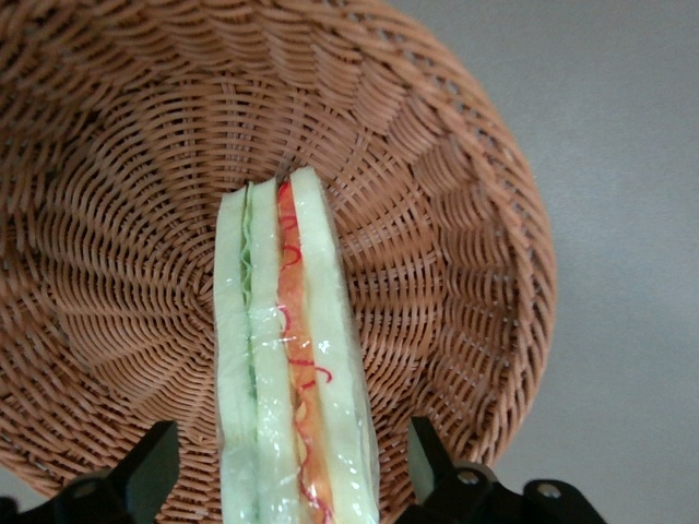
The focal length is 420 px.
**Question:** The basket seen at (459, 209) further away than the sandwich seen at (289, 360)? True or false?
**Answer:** true

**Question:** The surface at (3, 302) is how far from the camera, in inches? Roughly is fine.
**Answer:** 9

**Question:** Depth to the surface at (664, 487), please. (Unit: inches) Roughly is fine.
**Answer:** 11

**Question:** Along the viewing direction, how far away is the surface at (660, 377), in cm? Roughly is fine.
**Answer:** 25

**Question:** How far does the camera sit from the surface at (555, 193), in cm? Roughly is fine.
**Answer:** 21

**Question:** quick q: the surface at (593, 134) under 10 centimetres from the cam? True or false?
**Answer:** false

